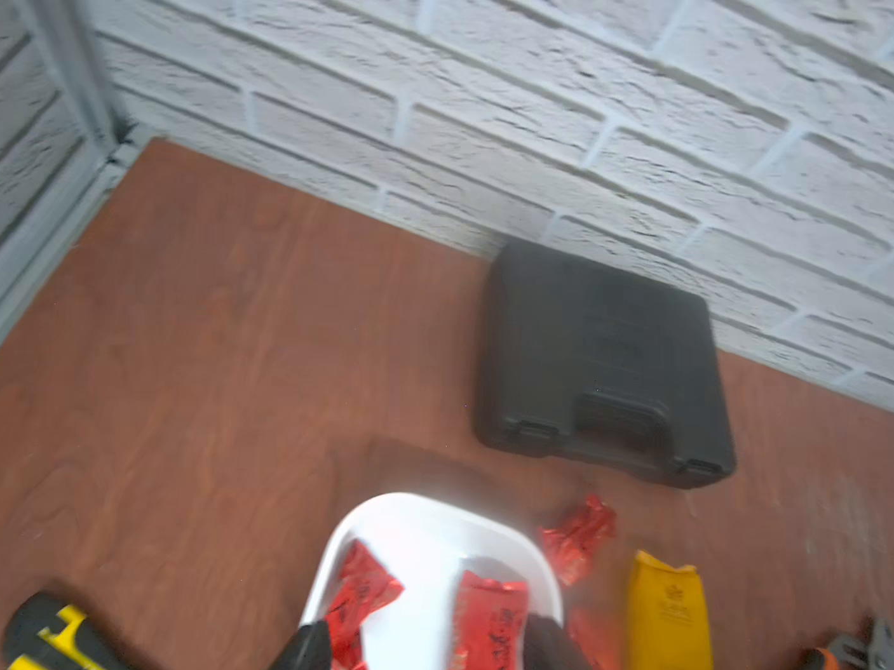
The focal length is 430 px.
(1) Measure the sideways offset of the red tea bag at pixel [370, 589] from the jaws.
A) right by 44 mm
B) left by 44 mm
Solution: B
(2) Does the TCP fall short of the red tea bag at pixel [370, 589] after 200 mm along its heading?
A) No
B) Yes
Solution: A
